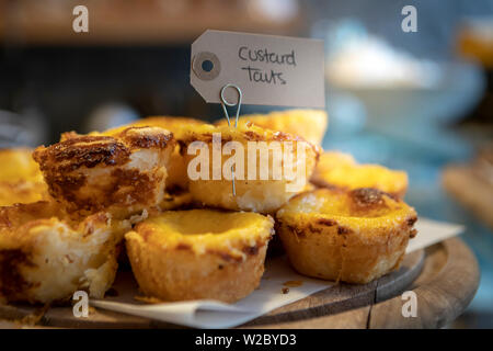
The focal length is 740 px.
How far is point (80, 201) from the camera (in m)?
0.385
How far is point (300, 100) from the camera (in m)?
0.425
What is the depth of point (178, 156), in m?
0.431
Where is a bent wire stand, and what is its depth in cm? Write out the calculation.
Position in the image: (228, 119)
Edges: (230, 83), (233, 195)
Span in pixels = sqrt((233 - 230)^2 + (195 - 83)^2) = 112 px
Real span: about 6.1 cm
Depth = focal length * real span / span in pixels = 740 * 6.1 / 112 = 40.3 cm
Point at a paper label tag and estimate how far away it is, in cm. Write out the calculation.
Position in the image: (259, 68)
Edges: (192, 60), (323, 77)
Span in pixels = sqrt((323 - 192)^2 + (77 - 60)^2) = 132 px
Real span: about 7.4 cm
Depth = focal length * real span / span in pixels = 740 * 7.4 / 132 = 41.5 cm
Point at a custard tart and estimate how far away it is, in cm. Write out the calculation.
Position in the image: (199, 253)
Edges: (129, 259), (266, 248)
Span in pixels = sqrt((266 - 129)^2 + (259 - 248)^2) = 137 px
Real span: about 6.8 cm
Depth = focal length * real span / span in pixels = 740 * 6.8 / 137 = 36.7 cm
